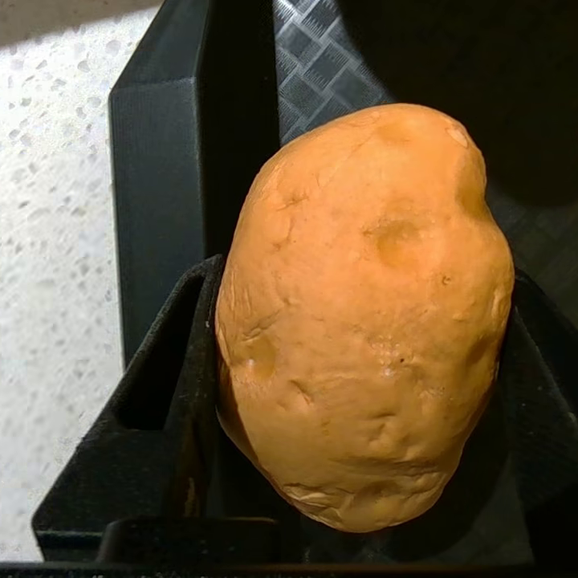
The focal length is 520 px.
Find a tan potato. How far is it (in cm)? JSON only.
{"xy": [368, 282], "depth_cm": 8.2}
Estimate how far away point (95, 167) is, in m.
0.170
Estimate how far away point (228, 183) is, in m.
0.140
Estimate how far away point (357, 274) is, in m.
0.082
